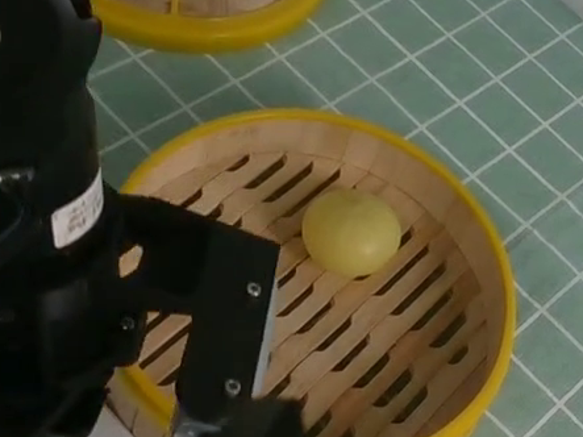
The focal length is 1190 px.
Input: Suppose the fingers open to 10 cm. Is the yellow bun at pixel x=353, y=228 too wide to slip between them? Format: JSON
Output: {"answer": false}
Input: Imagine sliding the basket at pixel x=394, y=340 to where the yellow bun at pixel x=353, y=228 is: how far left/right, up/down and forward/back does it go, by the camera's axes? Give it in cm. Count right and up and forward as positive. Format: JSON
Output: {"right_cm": -2.2, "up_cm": 6.2, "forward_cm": -0.7}
